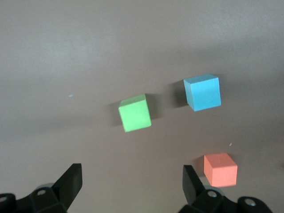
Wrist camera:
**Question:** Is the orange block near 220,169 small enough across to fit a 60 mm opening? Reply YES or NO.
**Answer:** NO

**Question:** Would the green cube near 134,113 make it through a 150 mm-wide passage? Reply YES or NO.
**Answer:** YES

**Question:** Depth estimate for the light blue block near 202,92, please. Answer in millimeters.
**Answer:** That's 358 mm.

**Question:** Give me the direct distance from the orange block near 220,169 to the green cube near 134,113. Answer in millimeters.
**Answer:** 256 mm or so.

